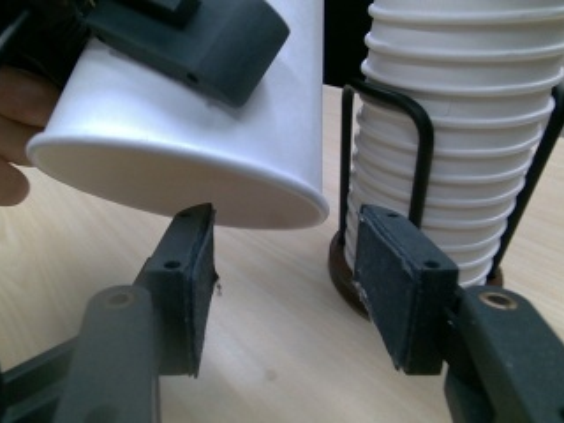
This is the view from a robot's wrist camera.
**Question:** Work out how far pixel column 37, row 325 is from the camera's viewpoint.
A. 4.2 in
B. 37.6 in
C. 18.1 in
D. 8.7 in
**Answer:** D

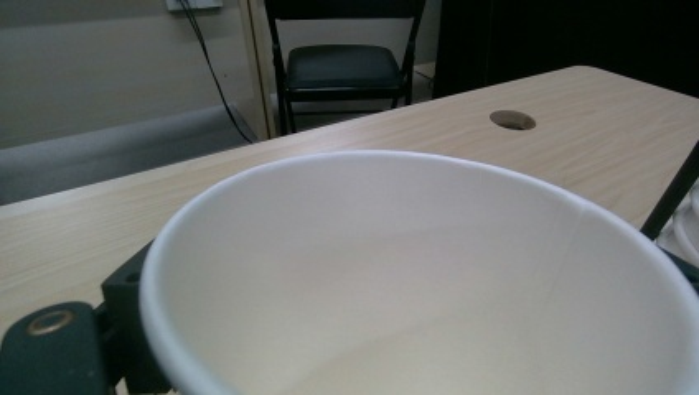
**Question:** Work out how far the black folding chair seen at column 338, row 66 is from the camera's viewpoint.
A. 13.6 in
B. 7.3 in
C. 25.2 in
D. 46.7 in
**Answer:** D

